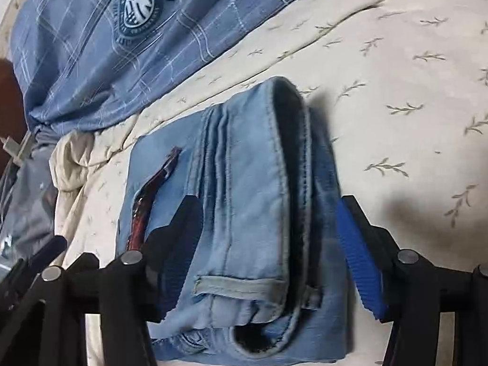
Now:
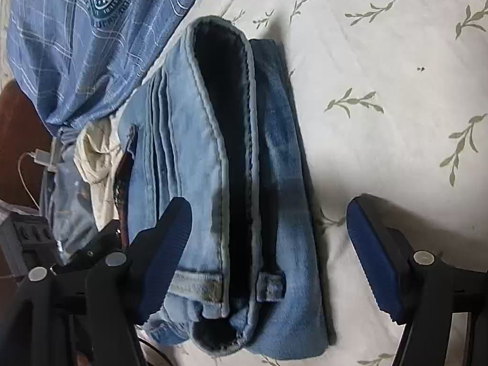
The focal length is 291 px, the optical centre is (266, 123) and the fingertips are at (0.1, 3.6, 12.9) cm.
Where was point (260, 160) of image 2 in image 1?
[312, 199]
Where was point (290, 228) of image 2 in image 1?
[329, 253]
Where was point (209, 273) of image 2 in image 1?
[269, 281]
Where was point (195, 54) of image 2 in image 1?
[273, 106]
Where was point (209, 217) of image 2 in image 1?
[268, 237]
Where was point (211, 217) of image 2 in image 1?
[271, 237]
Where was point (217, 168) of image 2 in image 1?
[279, 200]
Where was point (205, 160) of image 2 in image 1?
[266, 192]
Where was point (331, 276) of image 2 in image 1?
[356, 293]
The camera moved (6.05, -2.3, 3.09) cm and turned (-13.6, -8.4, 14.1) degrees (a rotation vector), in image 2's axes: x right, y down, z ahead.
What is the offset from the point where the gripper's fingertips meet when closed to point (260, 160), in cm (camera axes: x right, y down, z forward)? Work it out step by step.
Match in image 1: (312, 199)
Lens distortion: small
With the camera's turn undone = (312, 199) rotated by (13.6, 8.4, -14.1) degrees = (364, 112)
Parallax in x = 364 − 260 = 104 px
Pixels from centre = 364 − 266 = 98 px
Depth = (focal length × move right − pixels from centre × move ahead) / parallax = (291 × 6.05 − 98 × 3.09) / 104 = (1760.55 − 302.82) / 104 = 1457.73 / 104 = 14.0 cm
Right of the camera = (x − centre x) × depth / focal length = (260 − 266) × 14.0 / 291 = -0.3 cm
Down from the camera = (y − centre y) × depth / focal length = (160 − 123) × 14.0 / 291 = 1.8 cm
Offset = (right, down, depth) − fingertips = (-0.3, 1.8, 14.0) − (0.1, 3.6, 12.9) = (-0.4, -1.8, 1.1) cm
If I closed now, would that point be between the fingertips? no
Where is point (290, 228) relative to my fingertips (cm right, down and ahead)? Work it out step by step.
Match in image 1: (329, 253)
Lens distortion: too large to triangulate
Depth by eye ≈ 12.3 cm
Right of the camera ≈ 1.0 cm
Down from the camera ≈ 4.7 cm
Offset = (right, down, depth) − fingertips = (1.0, 4.7, 12.3) − (0.1, 3.6, 12.9) = (0.9, 1.1, -0.6) cm
If I closed now, would that point be between the fingertips? yes
